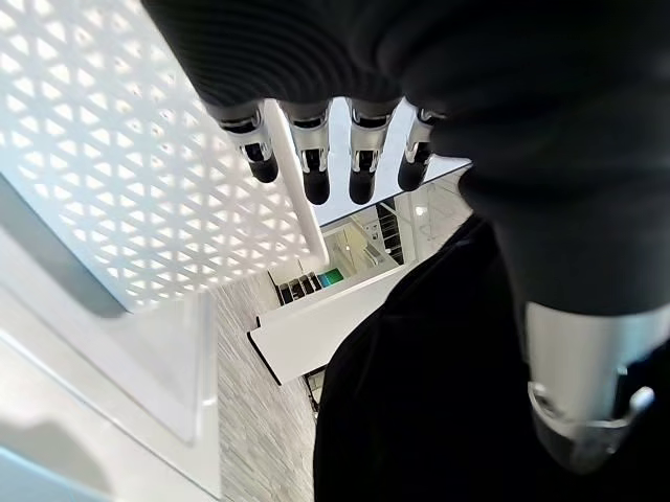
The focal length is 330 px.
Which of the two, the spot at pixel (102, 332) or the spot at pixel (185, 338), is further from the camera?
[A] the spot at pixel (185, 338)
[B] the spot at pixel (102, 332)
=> A
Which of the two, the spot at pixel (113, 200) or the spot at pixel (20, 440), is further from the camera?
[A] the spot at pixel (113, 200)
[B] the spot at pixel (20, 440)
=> A
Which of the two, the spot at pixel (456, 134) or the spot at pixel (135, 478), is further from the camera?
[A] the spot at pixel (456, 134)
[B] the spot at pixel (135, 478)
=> B
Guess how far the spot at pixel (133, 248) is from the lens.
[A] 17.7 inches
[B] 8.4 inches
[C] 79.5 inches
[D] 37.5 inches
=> B
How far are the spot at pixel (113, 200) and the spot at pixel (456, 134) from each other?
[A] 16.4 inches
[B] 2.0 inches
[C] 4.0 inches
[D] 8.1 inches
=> D
